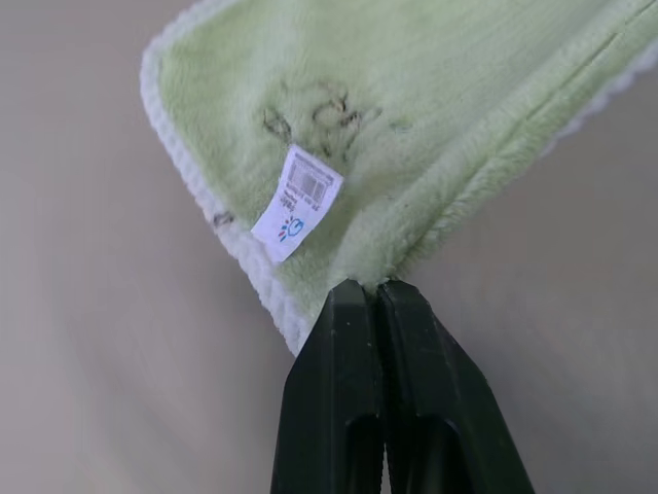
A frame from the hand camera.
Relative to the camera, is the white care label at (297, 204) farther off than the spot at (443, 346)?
Yes

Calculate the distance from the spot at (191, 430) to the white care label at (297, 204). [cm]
About 9.4 cm

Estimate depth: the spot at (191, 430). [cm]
About 14.8 cm

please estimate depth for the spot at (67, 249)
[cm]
About 16.7 cm

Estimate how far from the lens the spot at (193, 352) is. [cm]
About 15.4 cm

